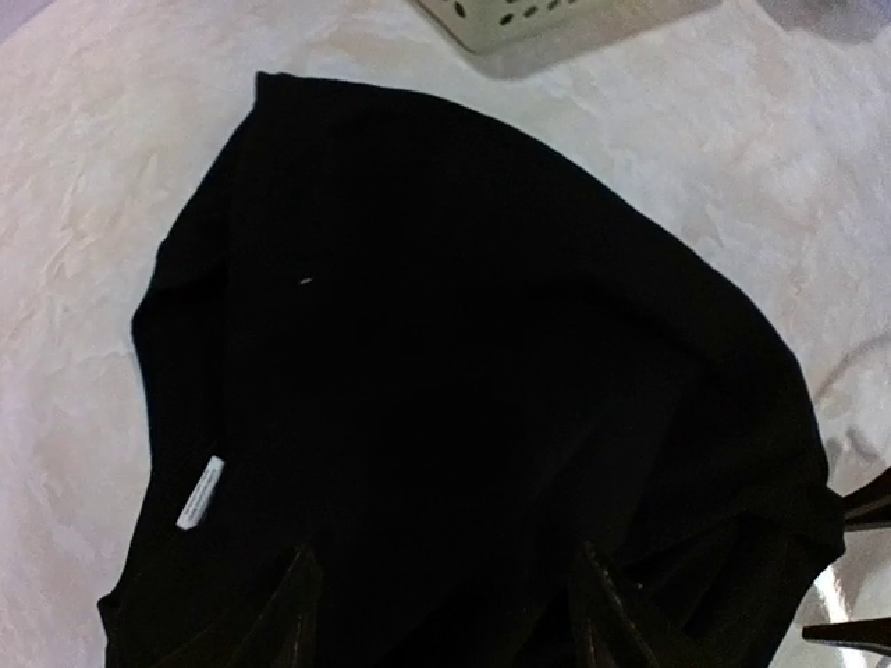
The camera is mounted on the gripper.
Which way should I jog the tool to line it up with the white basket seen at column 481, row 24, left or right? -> I'd say right.
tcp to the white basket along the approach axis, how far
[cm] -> Estimated 16.0cm.
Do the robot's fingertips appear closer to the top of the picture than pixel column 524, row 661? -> Yes.
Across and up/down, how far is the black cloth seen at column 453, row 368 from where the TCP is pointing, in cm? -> Move 0.3cm to the right and 1.0cm up to align with the black cloth.
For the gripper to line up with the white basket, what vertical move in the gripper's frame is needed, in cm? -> 13.3cm up in the tool frame.
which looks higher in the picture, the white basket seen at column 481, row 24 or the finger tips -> In the picture, the white basket seen at column 481, row 24 appears higher than the finger tips.
